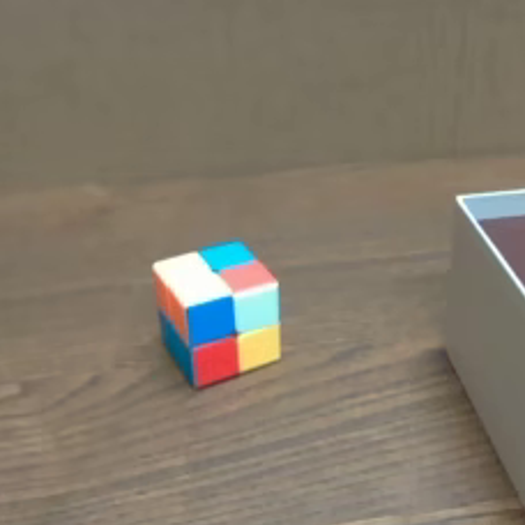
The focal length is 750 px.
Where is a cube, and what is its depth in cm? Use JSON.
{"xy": [215, 284], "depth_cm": 37.1}
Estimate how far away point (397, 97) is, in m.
0.613
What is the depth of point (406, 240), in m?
0.516
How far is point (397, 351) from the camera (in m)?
0.408
